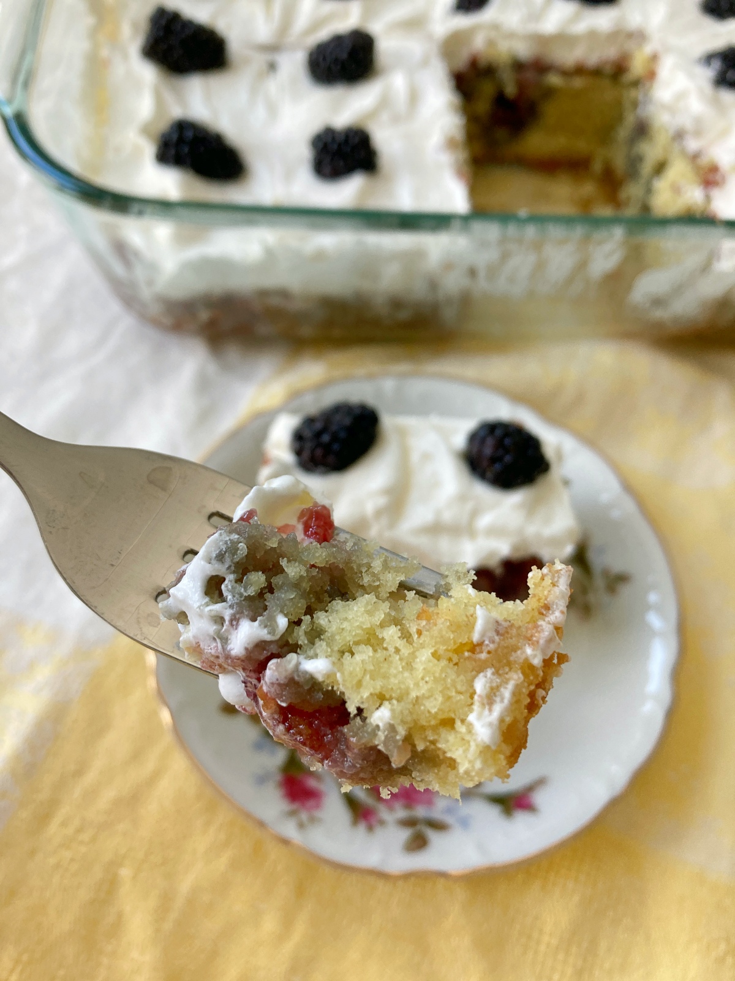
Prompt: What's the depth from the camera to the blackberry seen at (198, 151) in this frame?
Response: approx. 313 mm

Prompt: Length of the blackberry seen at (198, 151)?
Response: approx. 26 mm

